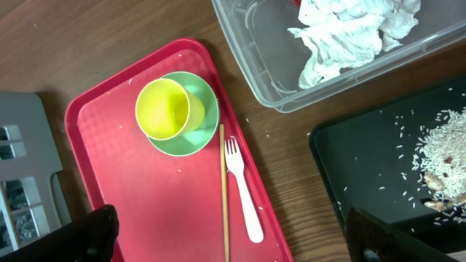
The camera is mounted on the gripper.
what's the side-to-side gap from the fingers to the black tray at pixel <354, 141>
Right 6.6 in.
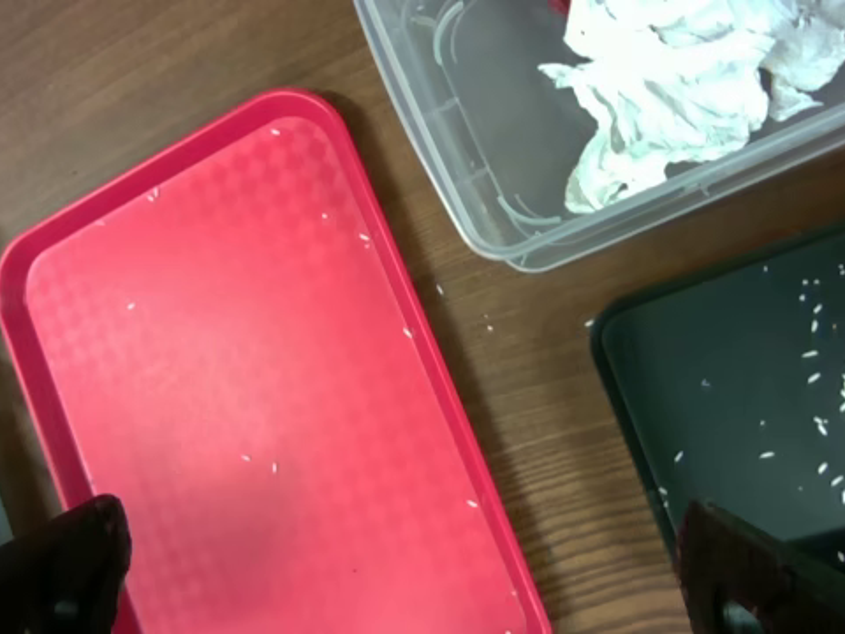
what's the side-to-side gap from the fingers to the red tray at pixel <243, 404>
Left 4.3 in.
